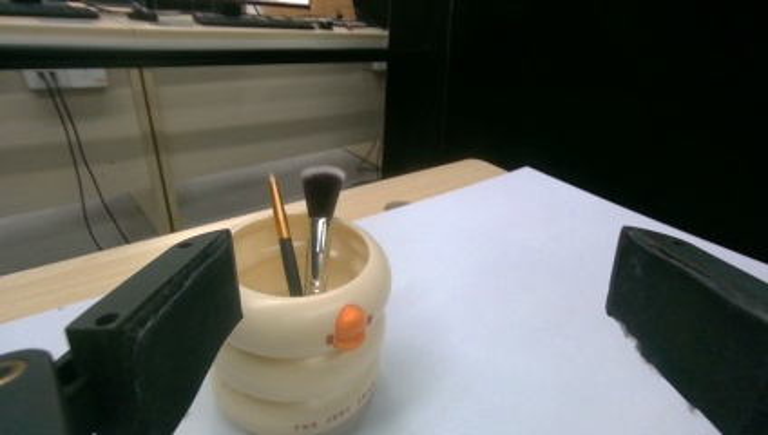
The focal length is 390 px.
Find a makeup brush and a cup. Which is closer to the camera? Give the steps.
Makeup brush: at (321, 176), depth ≈ 23.0 cm
Cup: at (294, 370), depth ≈ 18.9 cm
Compare the depths: 18.9 < 23.0
Answer: cup
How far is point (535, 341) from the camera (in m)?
0.30
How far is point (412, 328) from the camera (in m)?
0.30
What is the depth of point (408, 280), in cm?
35.3
